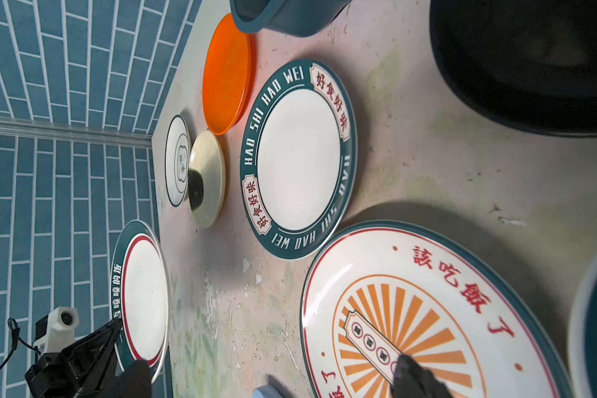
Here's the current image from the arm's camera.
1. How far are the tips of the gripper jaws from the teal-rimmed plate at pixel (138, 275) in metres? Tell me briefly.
Estimated at 0.311 metres.
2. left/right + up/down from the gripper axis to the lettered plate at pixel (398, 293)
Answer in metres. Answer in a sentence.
In the gripper's own frame, pointing the fingers straight at the lettered plate at pixel (398, 293) calls for a shift of 0.095 metres to the right and 0.052 metres down.
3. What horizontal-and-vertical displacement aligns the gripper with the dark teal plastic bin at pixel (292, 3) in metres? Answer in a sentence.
I'd say 0.022 metres to the right and 0.120 metres up.
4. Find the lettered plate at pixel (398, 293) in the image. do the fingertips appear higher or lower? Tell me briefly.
In the image, the fingertips appear lower than the lettered plate at pixel (398, 293).
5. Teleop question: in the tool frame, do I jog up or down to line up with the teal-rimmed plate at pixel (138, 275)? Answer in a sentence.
In the end effector's frame, the vertical direction toward the teal-rimmed plate at pixel (138, 275) is down.
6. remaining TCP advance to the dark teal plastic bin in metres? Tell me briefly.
Still 0.185 metres.
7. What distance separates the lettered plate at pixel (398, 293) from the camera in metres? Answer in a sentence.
I'd estimate 0.200 metres.
